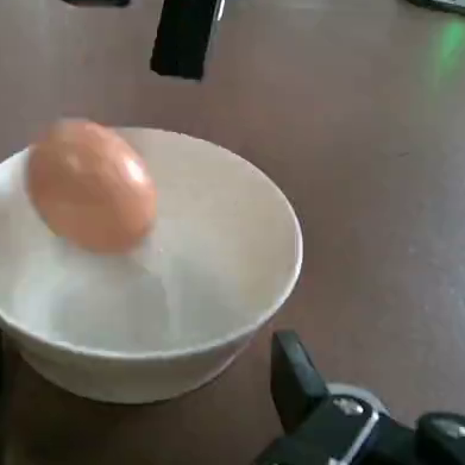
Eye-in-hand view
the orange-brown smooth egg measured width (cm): 6
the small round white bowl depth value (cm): 17
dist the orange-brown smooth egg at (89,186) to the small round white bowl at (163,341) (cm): 6
